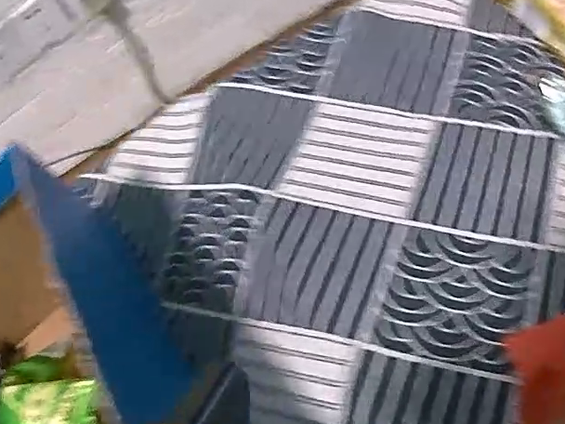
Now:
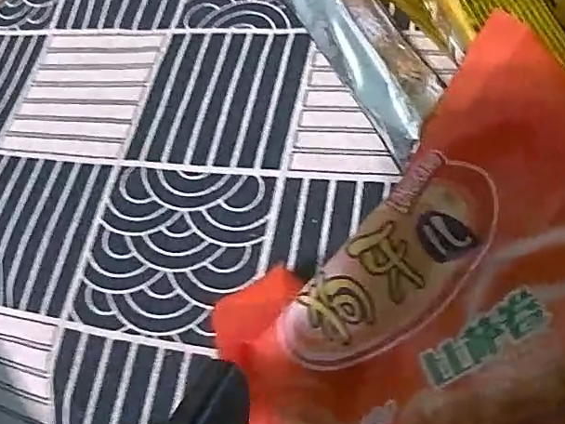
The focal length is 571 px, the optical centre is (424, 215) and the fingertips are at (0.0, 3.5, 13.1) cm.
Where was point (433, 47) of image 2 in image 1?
out of view
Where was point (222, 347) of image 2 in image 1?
[522, 369]
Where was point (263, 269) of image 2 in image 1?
[534, 317]
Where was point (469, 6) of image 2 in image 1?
out of view
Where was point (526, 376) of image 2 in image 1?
out of view
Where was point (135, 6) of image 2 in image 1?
[400, 90]
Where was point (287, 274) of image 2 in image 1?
out of view
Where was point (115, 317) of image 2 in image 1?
[410, 344]
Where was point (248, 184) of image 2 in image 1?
[516, 252]
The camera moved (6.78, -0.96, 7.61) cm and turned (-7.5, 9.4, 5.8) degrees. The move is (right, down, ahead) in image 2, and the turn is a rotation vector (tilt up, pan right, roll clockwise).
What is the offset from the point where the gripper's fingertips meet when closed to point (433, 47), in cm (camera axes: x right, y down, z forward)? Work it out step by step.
In image 1: out of view, so can't triangulate
Depth by eye: about 23.9 cm
Right of the camera: about 0.4 cm
Down from the camera: about -7.2 cm
From the fingertips = (right, down, depth) - fingertips = (0.4, -7.2, 23.9) - (0.0, 3.5, 13.1) = (0.4, -10.7, 10.8) cm
Would the fingertips close on that exact spot? no
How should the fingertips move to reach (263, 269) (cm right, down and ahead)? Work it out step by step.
In image 1: (534, 317)
Lens distortion: small
With the camera's turn undone = (534, 317) rotated by (7.5, -9.4, -5.8) degrees = (444, 233)
Parallax in x = 444 - 263 = 181 px
Pixels from centre = 444 - 424 = 20 px
Depth = (focal length * move right - pixels from centre * move ahead) / parallax = (571 * 6.78 - 20 * 7.61) / 181 = (3871.38 - 152.2) / 181 = 3719.18 / 181 = 20.5 cm
Right of the camera: about -6.0 cm
Down from the camera: about 2.0 cm
From the fingertips = (right, down, depth) - fingertips = (-6.0, 2.0, 20.5) - (0.0, 3.5, 13.1) = (-6.0, -1.5, 7.4) cm
Would the fingertips close on that exact spot? no
